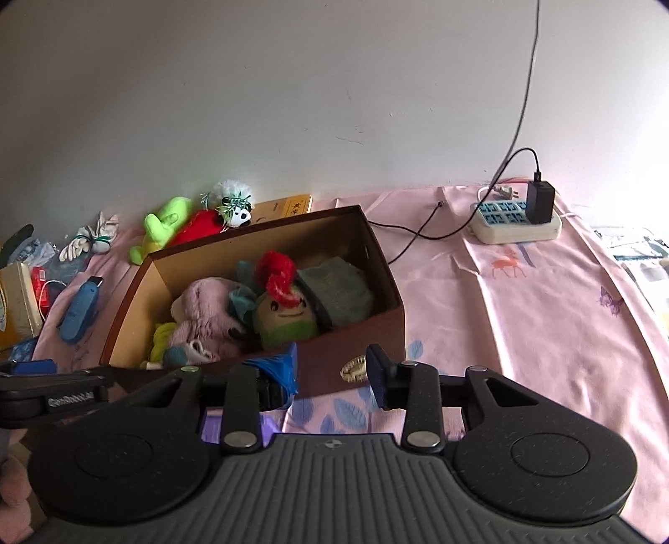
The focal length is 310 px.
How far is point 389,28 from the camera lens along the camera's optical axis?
448 mm

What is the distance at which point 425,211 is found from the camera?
0.58 metres

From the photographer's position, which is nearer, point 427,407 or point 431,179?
point 427,407

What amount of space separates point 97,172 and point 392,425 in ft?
2.90

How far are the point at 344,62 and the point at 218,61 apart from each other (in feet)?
0.83

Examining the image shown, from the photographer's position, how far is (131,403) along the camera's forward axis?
0.06m

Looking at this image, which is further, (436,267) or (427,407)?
(436,267)

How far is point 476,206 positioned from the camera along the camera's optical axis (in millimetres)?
507

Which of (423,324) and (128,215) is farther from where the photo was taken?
(128,215)

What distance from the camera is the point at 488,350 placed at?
32.3 cm

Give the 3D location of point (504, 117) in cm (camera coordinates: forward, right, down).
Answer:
(53.9, 36.5, -33.5)

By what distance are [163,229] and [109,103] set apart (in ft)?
1.20

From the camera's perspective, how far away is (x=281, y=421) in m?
0.30

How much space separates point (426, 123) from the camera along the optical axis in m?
0.57

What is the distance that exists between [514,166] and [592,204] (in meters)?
0.31

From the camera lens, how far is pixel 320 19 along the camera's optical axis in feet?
1.44

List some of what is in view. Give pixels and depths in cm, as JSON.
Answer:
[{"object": "pink sheet", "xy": [522, 317], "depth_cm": 35.2}]

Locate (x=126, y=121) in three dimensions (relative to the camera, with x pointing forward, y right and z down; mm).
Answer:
(551, -495, -358)
